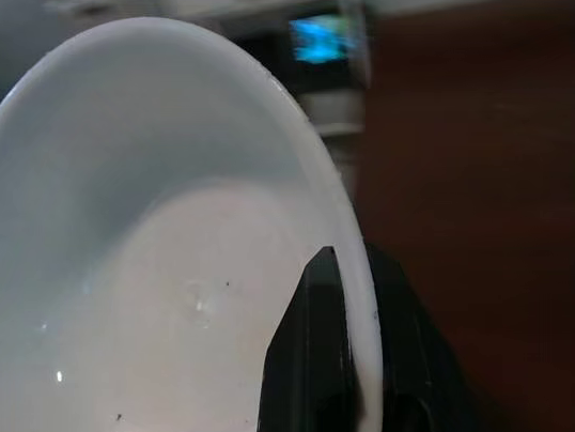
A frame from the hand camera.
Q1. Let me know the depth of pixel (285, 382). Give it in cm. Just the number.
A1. 6.5

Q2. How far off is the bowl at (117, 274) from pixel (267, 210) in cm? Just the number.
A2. 6.5

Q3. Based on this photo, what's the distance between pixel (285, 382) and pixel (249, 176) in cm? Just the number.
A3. 6.9

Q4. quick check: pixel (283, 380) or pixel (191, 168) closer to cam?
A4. pixel (283, 380)

